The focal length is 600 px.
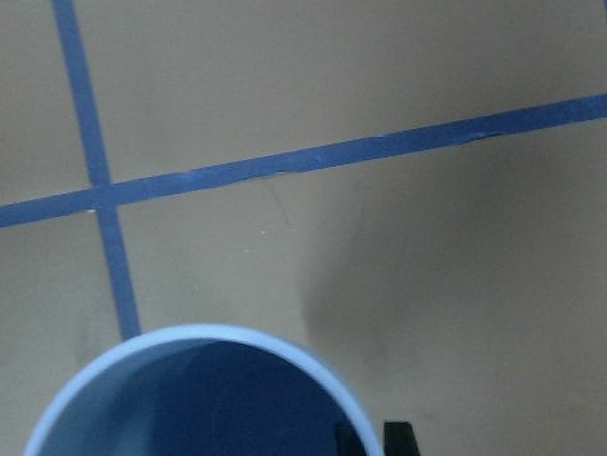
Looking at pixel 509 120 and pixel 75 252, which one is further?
pixel 75 252

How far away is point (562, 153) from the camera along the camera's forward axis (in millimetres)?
248

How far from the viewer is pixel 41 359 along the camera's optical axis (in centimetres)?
28.8

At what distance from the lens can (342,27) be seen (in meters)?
0.257

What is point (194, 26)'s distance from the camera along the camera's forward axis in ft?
0.873

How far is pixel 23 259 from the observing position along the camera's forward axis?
285 millimetres

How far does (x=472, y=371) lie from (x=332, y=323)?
0.214ft

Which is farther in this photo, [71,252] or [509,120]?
[71,252]

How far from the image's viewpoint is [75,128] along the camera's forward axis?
277 millimetres

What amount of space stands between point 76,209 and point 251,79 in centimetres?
10.0

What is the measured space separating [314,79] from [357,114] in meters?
0.024

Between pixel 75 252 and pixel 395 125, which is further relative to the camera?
pixel 75 252

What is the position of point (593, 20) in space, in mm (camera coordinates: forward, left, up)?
(242, -120, 86)

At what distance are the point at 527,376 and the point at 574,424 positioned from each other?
30 mm

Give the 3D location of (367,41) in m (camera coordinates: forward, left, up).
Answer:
(0.256, -0.027, 0.080)

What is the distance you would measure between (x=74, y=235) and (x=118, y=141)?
0.158 ft

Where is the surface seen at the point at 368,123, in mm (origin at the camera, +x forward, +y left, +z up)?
(258, -28, 45)

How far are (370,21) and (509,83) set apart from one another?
2.55 inches

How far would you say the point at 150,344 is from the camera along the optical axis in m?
0.164

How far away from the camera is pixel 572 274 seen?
250mm

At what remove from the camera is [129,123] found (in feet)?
0.897
